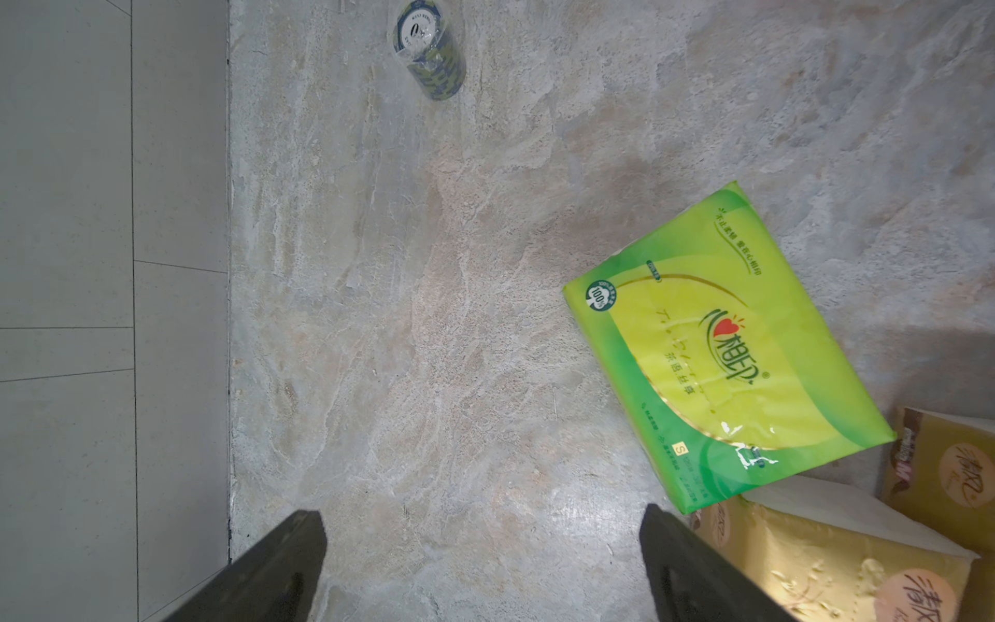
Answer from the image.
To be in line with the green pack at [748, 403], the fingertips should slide 12.4cm to the right.
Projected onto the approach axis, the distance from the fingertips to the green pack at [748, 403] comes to 6.8cm.
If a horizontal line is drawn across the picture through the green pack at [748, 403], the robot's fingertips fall below it.
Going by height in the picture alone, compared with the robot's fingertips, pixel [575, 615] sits lower.
